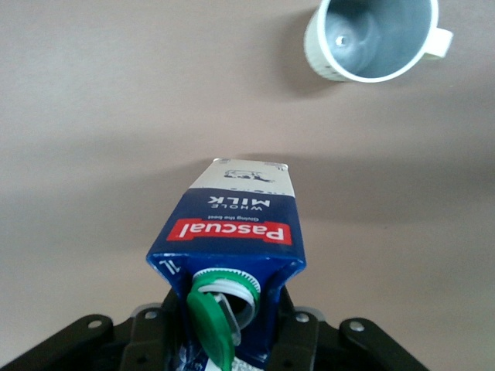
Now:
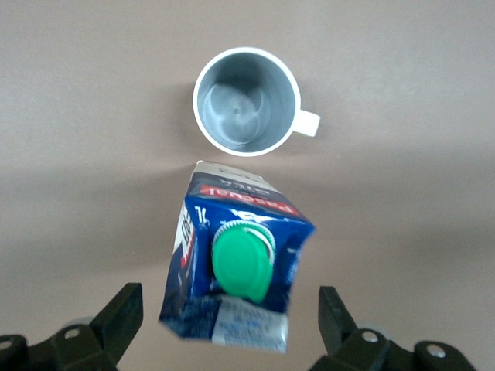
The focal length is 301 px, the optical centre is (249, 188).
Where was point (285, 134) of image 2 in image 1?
[414, 55]
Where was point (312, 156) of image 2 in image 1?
[421, 87]
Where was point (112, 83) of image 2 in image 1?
[214, 20]
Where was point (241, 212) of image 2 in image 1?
moved
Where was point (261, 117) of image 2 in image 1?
[368, 46]
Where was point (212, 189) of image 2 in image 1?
moved
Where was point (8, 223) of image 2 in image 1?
[127, 164]
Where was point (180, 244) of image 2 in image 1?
moved
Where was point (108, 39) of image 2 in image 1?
out of view
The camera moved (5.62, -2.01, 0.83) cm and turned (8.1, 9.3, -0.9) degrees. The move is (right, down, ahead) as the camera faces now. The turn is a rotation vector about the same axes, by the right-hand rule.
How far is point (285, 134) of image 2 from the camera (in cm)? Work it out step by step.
Same point in image 1: (414, 55)
Lens distortion: small
With the camera's turn undone = (414, 55) rotated by (-8.1, -9.3, 0.9) degrees = (351, 112)
Shift in x = 351 - 285 = 66 px
Pixels from centre = 351 - 249 = 102 px
Depth = (focal length * move right - pixels from centre * move ahead) / shift = (301 * 5.62 - 102 * 0.83) / 66 = (1691.62 - 84.66) / 66 = 1606.96 / 66 = 24.3 cm
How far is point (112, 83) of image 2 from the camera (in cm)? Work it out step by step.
Same point in image 1: (214, 20)
Lens distortion: small
With the camera's turn undone = (214, 20) rotated by (-8.1, -9.3, 0.9) degrees = (169, 67)
Shift in x = 169 - 112 = 57 px
Pixels from centre = 169 - 249 = -80 px
Depth = (focal length * move right - pixels from centre * move ahead) / shift = (301 * 5.62 - (-80) * 0.83) / 57 = (1691.62 - (-66.4)) / 57 = 1758.02 / 57 = 30.8 cm
